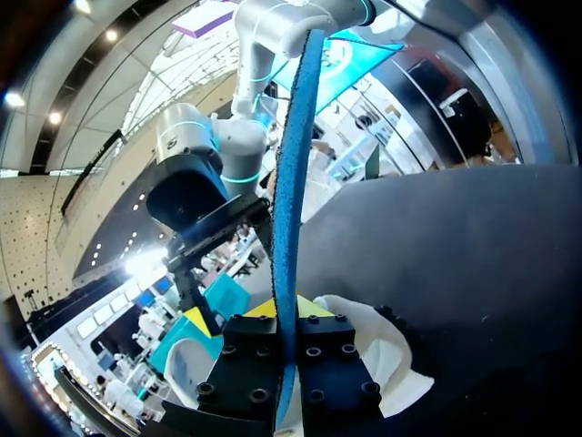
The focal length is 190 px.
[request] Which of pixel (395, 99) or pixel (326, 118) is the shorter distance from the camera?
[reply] Pixel (395, 99) is nearer.
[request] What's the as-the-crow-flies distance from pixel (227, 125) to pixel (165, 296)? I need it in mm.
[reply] The distance is about 6348mm.
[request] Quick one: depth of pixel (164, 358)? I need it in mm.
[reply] Pixel (164, 358) sits about 355mm away.
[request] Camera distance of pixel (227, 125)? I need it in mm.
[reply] 305mm, roughly.
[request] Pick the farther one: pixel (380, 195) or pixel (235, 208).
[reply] Pixel (380, 195) is more distant.
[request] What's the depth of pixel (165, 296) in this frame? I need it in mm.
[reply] The depth is 4802mm.
